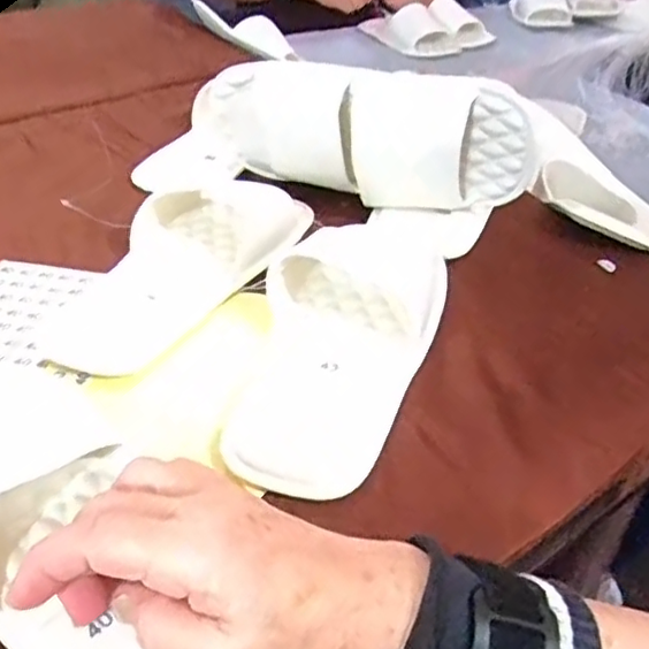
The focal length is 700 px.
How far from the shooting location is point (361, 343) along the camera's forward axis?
0.412 m

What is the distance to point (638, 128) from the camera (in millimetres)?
982

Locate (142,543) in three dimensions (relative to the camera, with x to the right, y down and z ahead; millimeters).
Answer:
(-63, 75, 238)

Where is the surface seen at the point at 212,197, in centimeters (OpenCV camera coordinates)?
(-8.7, -9.8, 53.7)

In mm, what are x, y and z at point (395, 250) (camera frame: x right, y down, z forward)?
(50, -52, 489)

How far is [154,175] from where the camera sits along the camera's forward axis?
0.583 metres

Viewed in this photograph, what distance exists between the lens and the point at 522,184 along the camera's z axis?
0.502 metres

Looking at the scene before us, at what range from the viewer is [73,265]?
1.596ft

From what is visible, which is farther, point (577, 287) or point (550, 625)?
point (577, 287)

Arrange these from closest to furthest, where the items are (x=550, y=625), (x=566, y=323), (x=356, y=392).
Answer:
(x=550, y=625)
(x=356, y=392)
(x=566, y=323)

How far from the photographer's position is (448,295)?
17.66 inches

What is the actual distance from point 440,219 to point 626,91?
2.391ft

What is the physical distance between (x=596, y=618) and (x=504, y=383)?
5.51 inches

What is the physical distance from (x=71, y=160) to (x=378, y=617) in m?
0.503

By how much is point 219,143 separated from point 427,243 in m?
0.208

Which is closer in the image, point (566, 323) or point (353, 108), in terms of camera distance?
point (566, 323)

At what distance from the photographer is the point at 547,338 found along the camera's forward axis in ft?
1.420

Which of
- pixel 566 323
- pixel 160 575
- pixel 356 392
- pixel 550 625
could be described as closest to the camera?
pixel 160 575

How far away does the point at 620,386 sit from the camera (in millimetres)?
410

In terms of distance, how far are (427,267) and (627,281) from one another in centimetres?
14.5

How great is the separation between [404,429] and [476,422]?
0.133 ft

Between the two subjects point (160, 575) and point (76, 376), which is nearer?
point (160, 575)

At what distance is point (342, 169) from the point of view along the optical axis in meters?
0.530
